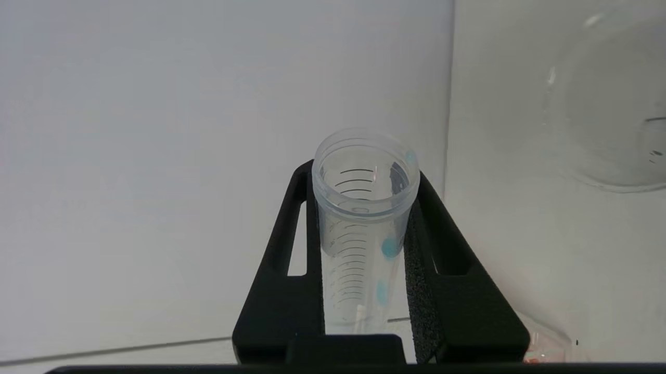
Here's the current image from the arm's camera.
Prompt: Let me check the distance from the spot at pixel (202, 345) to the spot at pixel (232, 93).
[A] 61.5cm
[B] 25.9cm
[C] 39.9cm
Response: B

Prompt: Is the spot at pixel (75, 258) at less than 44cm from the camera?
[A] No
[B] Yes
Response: B

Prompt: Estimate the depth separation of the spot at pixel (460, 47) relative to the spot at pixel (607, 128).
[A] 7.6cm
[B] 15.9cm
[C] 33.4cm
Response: B

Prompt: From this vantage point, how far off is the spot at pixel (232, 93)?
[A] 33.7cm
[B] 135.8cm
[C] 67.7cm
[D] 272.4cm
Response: A

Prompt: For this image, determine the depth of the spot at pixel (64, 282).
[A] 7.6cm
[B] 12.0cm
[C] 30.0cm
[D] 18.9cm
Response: C

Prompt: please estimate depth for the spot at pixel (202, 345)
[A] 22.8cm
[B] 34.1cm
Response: B

